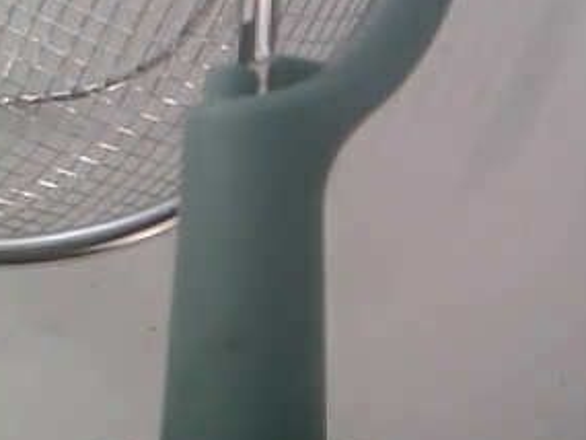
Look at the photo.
Prompt: Give the pixel coordinates of the peeler.
Response: (243,286)

Prompt: Determine the distance from the spot at (21,29) to the spot at (441,144). (Unit: cm) Roughly is fine.
Response: approximately 12 cm

